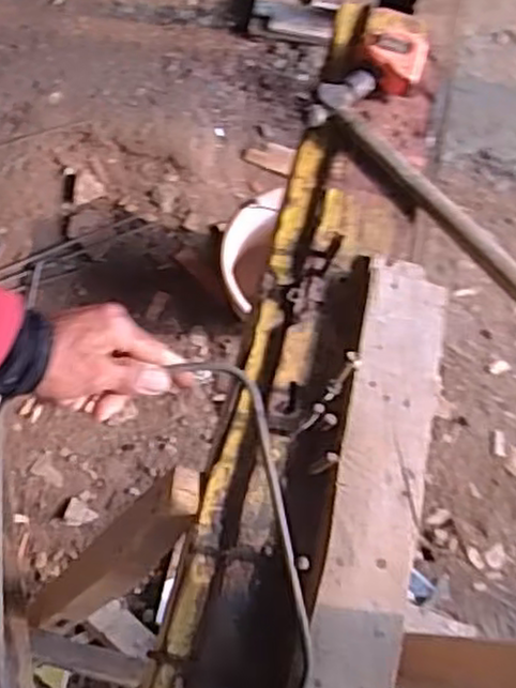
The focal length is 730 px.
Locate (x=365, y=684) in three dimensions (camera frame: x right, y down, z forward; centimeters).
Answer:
(6.1, 20.8, 52.0)

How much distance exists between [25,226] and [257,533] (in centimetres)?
113.5

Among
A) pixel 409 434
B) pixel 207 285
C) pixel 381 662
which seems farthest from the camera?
pixel 207 285

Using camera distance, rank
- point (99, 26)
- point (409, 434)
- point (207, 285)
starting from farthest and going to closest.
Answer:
point (99, 26) > point (207, 285) > point (409, 434)

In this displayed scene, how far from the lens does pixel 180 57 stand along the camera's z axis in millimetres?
1714

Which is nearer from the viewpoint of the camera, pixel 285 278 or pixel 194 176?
pixel 285 278

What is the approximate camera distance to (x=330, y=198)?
0.666m

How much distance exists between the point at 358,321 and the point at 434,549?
100.3 cm

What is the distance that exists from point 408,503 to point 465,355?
3.739 feet

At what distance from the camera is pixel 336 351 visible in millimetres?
606

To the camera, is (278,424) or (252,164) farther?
(252,164)

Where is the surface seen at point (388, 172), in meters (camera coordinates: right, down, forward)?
(0.117, -0.162, 0.700)

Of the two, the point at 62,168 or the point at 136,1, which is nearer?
the point at 62,168

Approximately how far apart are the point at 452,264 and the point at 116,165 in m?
0.769

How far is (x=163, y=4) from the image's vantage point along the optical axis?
1.813 meters

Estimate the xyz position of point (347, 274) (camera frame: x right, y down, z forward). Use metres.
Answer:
(0.072, -0.063, 0.645)

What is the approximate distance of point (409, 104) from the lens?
724 millimetres

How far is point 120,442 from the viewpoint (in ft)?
4.659

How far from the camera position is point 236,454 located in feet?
1.894

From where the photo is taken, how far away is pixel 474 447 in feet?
5.249

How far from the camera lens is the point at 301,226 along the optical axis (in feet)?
2.164

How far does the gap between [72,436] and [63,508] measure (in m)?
0.133

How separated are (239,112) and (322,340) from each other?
4.144 ft
